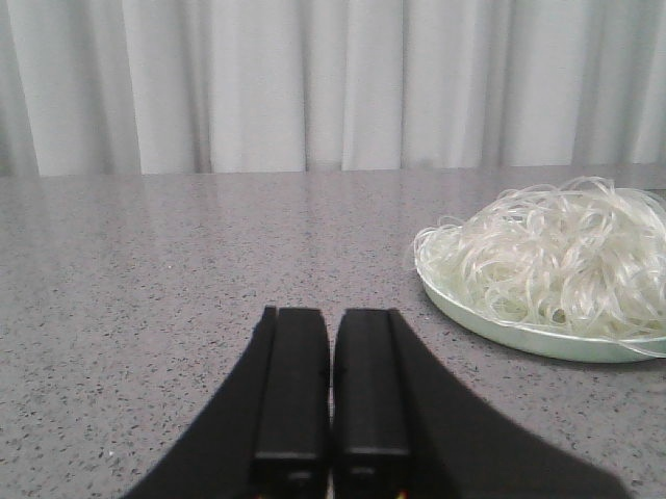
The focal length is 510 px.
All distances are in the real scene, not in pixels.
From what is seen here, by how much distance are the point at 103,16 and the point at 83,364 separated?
54.2cm

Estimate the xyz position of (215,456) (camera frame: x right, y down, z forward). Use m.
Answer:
(-0.016, 0.030, 0.068)

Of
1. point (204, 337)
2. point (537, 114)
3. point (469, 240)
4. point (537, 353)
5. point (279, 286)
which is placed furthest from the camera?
point (537, 114)

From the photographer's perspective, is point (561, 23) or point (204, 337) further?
point (561, 23)

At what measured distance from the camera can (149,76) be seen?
0.672m

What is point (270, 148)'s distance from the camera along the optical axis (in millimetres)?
710

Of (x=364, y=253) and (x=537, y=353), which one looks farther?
(x=364, y=253)

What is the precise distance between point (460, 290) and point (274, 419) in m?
0.246

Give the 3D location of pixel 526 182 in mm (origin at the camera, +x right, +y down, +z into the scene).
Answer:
(240, -55, 639)

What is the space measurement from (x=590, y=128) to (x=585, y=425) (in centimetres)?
60.9

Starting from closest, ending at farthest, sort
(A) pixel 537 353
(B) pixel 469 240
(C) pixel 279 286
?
(A) pixel 537 353 → (B) pixel 469 240 → (C) pixel 279 286

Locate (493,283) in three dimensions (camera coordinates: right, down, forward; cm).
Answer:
(9.2, 3.3, 29.3)

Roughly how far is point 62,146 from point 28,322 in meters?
0.451

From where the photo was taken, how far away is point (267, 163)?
2.353ft

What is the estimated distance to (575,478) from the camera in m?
0.060

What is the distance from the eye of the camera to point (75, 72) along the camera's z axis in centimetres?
68.2

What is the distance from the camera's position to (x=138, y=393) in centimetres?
25.8

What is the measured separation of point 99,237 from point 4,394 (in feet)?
0.783

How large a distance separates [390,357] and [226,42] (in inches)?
25.08

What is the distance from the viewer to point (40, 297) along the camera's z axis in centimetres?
36.2

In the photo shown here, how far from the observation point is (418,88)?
0.706 meters

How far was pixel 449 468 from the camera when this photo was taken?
6.2 centimetres

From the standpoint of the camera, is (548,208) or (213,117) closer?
(548,208)
